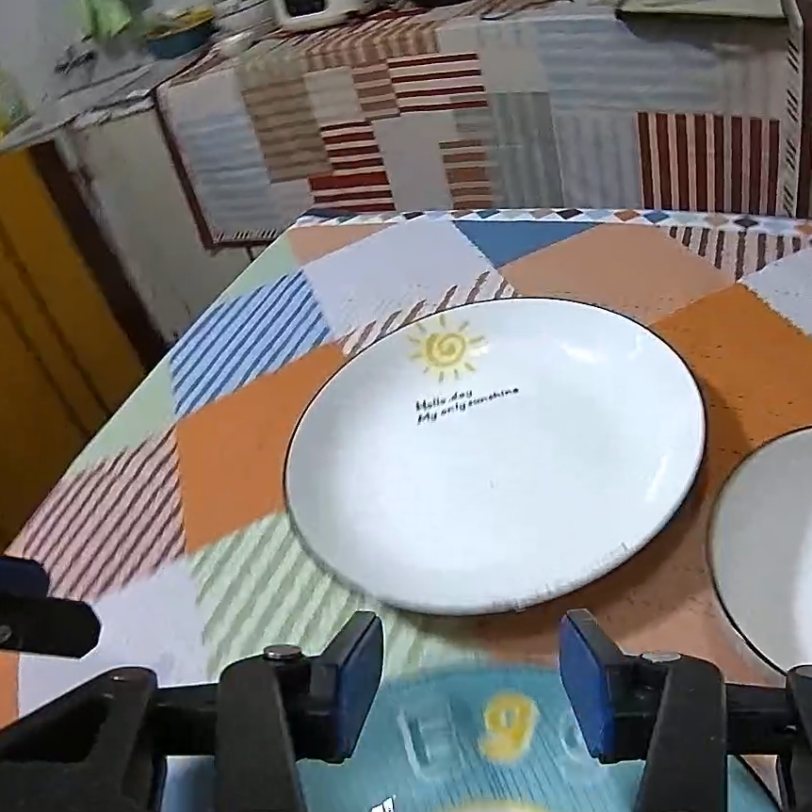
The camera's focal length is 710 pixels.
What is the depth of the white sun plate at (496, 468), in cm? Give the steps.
Real size ≈ 19.7 cm
Edges: (295, 531), (695, 381)
Size in pixels = sqrt((695 - 295)^2 + (531 - 381)^2) = 427 px
Distance from the camera = focal length * real size / size in pixels = 710 * 19.7 / 427 = 32.8 cm
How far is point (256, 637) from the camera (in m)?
0.311
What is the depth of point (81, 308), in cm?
58.4
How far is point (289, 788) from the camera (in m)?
0.064
